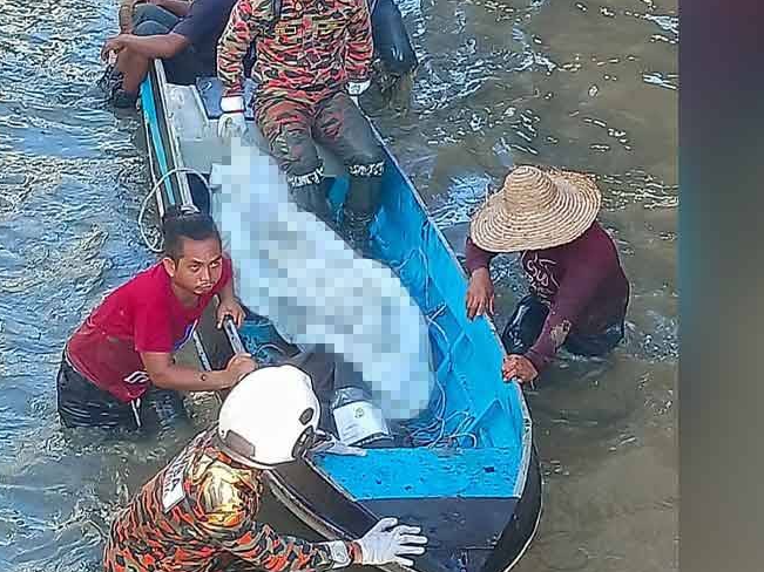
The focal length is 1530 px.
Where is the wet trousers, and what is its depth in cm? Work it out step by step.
Location: (333, 135)
Endpoints: (262, 90), (376, 210)
Apparent size = √((376 - 262)² + (210 - 90)²) = 166 px
Actual size ≈ 50.7 cm
Distance from the camera = focal length × actual size / apparent size = 1530 × 50.7 / 166 = 467.3 cm
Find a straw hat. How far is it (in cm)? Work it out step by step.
Location: (535, 211)
Endpoints: (470, 232), (600, 191)
Apparent size = √((600 - 470)² + (232 - 191)²) = 136 px
Actual size ≈ 42.0 cm
Distance from the camera = focal length × actual size / apparent size = 1530 × 42.0 / 136 = 472.5 cm
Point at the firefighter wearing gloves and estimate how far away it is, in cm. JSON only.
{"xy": [306, 72], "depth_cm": 468.5}
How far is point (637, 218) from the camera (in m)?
4.713
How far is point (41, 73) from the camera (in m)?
4.682
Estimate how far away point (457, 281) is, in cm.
469.2
